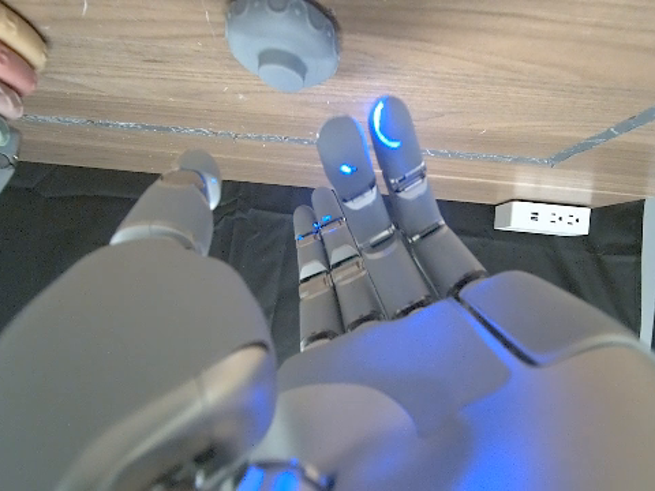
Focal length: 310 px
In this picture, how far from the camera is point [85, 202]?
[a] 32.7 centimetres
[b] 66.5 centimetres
b

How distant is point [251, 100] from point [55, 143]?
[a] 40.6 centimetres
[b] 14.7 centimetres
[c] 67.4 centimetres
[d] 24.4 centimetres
a

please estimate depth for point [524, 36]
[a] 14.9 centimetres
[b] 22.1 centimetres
a

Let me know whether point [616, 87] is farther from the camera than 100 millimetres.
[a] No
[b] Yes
b

